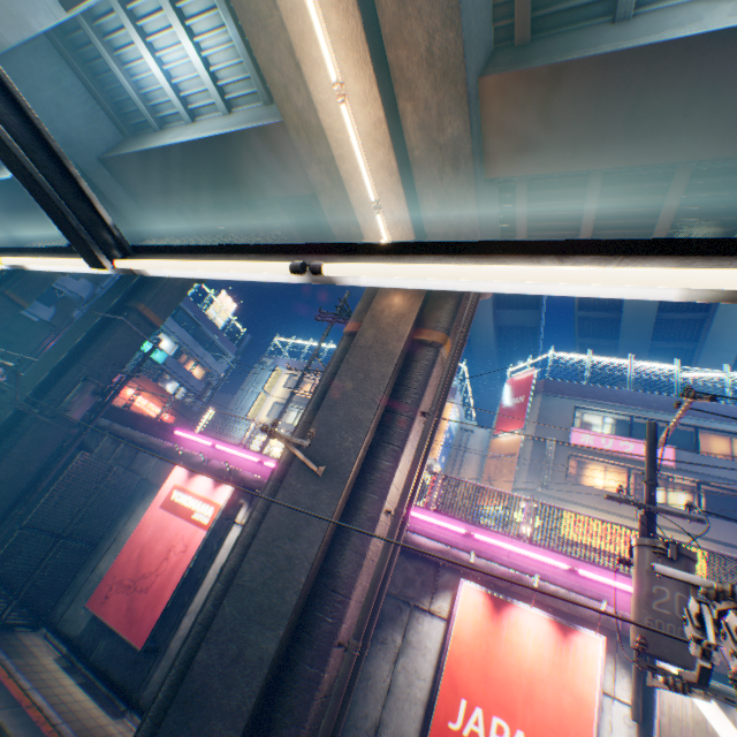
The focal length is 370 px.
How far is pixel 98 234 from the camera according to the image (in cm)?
328

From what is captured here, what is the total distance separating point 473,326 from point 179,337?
101 feet

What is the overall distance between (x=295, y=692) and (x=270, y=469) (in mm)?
6721

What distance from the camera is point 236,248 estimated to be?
9.37 feet

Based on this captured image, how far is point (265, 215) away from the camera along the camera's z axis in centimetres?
1550

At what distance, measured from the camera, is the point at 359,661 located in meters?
7.21

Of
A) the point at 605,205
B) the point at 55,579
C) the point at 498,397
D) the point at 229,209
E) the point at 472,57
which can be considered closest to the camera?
the point at 472,57

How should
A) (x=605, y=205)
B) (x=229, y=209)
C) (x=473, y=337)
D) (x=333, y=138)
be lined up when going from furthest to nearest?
(x=473, y=337) > (x=229, y=209) > (x=605, y=205) > (x=333, y=138)

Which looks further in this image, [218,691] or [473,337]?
[473,337]

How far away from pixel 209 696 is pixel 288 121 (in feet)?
39.1

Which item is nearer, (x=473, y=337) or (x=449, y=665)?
(x=449, y=665)

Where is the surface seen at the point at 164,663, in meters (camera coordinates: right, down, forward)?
(-5.33, 7.70, 9.61)

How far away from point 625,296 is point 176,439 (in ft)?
52.1

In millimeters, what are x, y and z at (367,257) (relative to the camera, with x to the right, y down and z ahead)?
(-4, -710, 2355)

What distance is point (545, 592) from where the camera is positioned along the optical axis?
4180 millimetres

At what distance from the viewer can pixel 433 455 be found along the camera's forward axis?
24672 mm

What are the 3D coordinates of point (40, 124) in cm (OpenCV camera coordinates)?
(-247, -184, 278)

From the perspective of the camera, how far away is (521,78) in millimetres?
7164

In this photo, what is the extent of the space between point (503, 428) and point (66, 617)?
71.2ft

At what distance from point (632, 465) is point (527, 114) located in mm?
18020

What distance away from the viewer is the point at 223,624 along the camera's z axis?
711cm

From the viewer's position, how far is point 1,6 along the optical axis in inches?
336

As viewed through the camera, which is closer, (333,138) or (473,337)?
(333,138)
